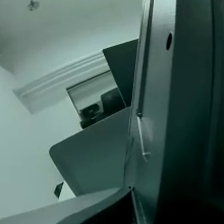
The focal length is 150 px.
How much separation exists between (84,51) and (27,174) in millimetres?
2485

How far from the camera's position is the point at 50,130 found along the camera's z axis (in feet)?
10.312

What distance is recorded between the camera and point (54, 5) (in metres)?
2.677

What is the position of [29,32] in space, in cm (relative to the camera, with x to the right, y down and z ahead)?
(-181.8, -167.9, 299.5)

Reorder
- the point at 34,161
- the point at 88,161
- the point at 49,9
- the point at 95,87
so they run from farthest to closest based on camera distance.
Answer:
the point at 95,87 > the point at 49,9 > the point at 34,161 > the point at 88,161

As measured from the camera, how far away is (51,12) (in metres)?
2.816

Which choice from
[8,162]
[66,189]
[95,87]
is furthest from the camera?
[95,87]

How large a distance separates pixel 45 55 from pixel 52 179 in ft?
7.744

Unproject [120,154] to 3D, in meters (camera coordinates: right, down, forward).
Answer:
(0.021, 0.113, 0.402)

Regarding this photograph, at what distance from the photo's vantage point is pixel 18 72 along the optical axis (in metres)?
2.958

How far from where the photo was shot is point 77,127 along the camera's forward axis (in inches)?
128.18

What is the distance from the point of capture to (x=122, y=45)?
1.772 ft

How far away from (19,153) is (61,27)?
2.588 m

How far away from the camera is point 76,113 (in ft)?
10.750

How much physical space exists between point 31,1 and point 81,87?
1975 mm

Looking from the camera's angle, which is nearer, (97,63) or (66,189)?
(66,189)

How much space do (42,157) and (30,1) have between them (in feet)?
8.422

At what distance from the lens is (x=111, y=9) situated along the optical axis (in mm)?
3230

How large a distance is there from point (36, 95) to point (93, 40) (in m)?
1.648

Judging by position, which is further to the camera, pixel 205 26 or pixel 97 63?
pixel 97 63

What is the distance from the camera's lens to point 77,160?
1.264ft

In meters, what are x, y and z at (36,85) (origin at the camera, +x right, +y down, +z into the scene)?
(-1.495, -0.502, 2.950)
